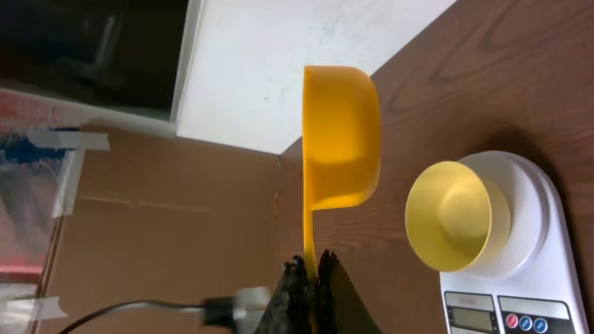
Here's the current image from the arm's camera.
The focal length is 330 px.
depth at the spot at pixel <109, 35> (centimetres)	74.6
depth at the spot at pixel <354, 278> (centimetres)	63.4
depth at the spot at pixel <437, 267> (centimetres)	35.5
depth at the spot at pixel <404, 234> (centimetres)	52.3
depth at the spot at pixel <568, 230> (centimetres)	31.2
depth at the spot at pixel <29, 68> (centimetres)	88.3
